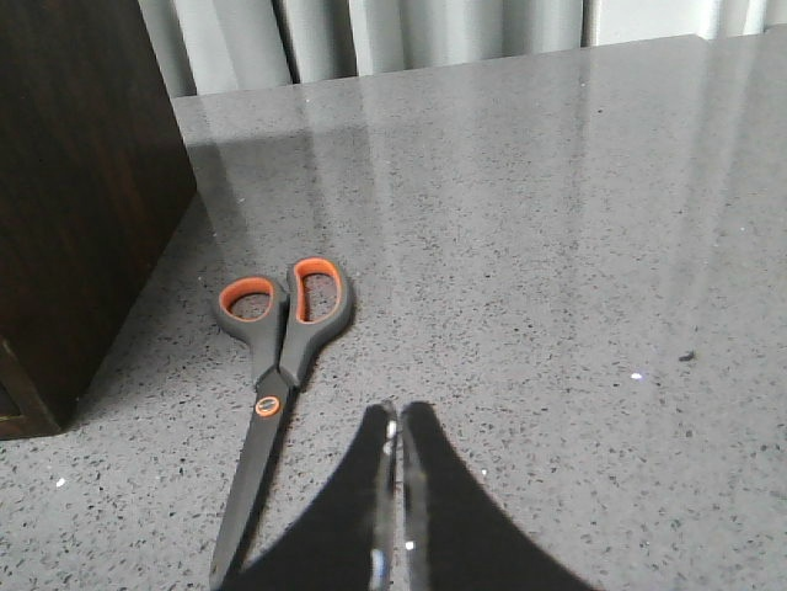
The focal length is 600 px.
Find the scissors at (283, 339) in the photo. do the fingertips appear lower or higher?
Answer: lower
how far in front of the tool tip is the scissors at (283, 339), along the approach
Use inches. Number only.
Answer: 7.1
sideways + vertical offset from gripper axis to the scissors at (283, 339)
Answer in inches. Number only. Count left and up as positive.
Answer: [2.2, -2.5]
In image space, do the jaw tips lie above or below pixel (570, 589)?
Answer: above
